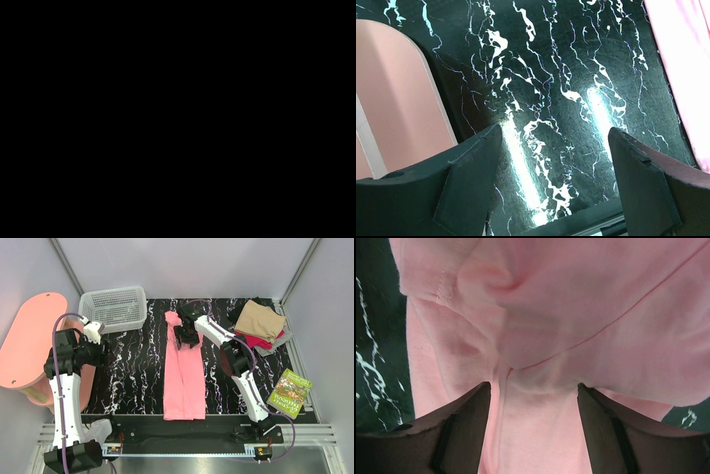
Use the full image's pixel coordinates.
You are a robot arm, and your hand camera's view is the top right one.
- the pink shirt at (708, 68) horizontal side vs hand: Right
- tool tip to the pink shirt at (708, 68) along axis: 0.212 metres
